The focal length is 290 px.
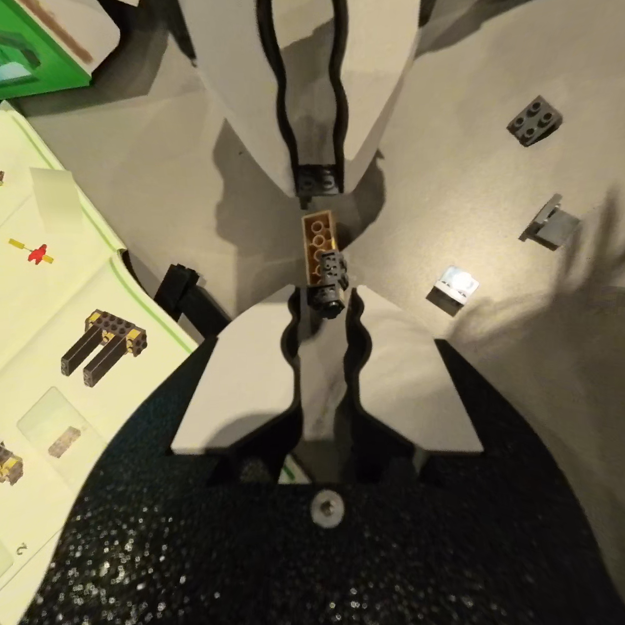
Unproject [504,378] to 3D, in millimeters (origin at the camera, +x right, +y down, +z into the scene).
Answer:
(86, 29, 125)

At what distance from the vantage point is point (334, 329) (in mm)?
149

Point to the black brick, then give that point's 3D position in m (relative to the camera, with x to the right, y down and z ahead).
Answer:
(317,182), at (0.002, -0.055, 0.119)

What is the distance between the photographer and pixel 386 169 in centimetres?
15.8

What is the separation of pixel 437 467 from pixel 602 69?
0.696 feet

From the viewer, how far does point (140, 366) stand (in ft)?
0.533

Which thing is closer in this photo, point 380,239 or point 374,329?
point 374,329

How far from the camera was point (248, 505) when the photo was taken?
5.1cm

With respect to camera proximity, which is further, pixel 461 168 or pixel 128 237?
pixel 128 237

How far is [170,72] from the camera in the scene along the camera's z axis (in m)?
0.216

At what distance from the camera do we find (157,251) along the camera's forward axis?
0.614 feet

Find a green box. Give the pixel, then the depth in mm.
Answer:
[19,41], 203 mm

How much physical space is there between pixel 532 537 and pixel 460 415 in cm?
2.5

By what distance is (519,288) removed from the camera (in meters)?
0.130

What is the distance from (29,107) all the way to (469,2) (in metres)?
0.343

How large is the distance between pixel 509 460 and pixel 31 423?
22.7 centimetres

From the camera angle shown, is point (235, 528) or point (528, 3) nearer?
point (235, 528)

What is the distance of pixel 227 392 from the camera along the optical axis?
0.252ft

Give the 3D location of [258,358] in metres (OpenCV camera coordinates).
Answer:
(-0.016, 0.014, 0.087)
